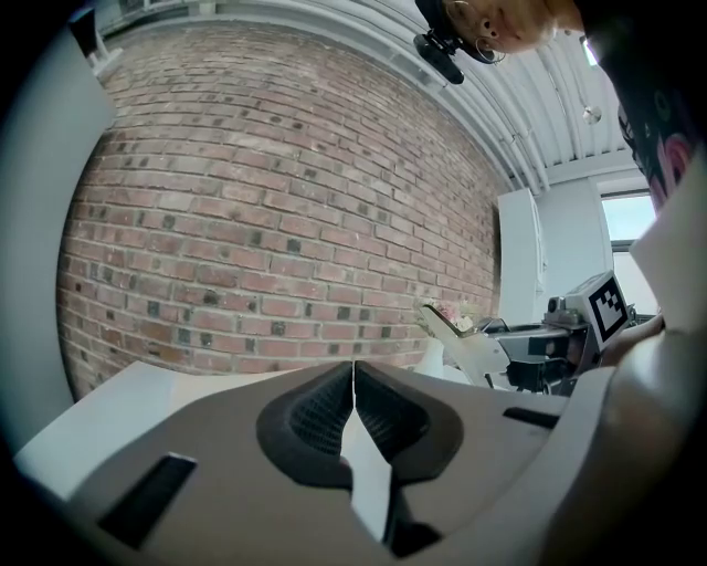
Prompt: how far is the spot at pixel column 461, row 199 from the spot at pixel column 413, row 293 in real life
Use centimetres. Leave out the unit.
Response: 71.0

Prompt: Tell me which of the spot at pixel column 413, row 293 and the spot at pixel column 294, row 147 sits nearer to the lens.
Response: spot at pixel column 294, row 147

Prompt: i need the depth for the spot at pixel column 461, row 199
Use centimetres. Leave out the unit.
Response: 85.7

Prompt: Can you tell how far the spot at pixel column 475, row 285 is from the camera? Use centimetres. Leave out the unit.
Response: 92.4

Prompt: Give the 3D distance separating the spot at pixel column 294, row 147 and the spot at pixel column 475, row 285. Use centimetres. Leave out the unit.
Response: 118.3

